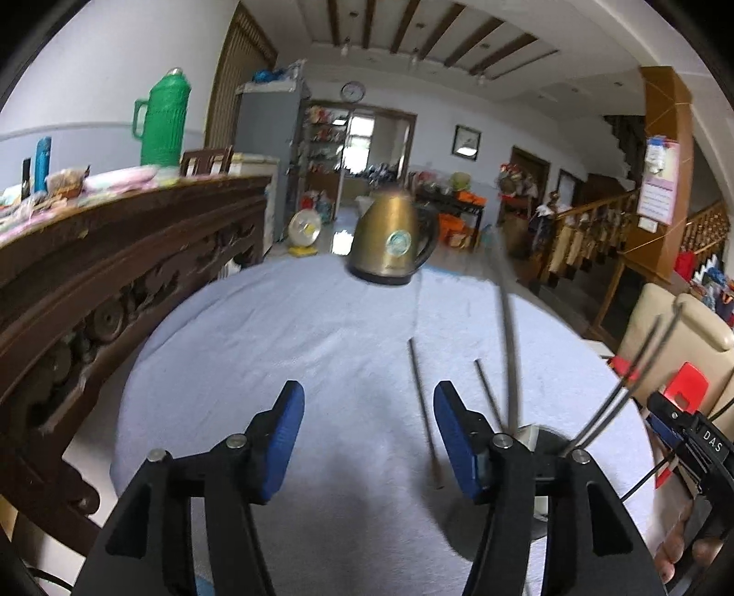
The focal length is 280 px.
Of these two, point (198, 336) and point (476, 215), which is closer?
point (198, 336)

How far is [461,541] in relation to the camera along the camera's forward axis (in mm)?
165

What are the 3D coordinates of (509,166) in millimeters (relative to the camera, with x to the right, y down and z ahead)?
(2596, -2683, 4094)

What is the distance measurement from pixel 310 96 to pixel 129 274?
3.42 meters

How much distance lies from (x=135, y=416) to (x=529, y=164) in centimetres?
586.0

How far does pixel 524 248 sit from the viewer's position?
411.2cm

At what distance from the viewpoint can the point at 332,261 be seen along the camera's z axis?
70.3 centimetres

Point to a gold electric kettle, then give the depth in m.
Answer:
(390, 243), 0.580 m

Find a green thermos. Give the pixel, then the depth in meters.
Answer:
[161,124], 0.458 meters

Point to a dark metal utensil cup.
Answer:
(546, 440)

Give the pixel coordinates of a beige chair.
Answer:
(675,339)

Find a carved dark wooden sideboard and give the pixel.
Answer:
(106, 266)

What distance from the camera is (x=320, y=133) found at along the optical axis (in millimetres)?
3886

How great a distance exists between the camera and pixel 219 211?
0.53m

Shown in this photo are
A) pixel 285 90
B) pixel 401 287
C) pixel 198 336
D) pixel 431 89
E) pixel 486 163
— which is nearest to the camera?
pixel 198 336

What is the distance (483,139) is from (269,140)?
11.931ft

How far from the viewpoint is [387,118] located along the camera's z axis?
152.41 inches

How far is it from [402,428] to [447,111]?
5.07 meters

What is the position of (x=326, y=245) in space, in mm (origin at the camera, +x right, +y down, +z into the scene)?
(-428, -747, 2986)

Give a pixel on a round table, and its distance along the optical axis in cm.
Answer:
(285, 339), 38.6 cm

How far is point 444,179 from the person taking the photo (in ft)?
13.84

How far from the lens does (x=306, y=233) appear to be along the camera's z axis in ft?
8.28

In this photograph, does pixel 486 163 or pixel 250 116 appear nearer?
pixel 250 116
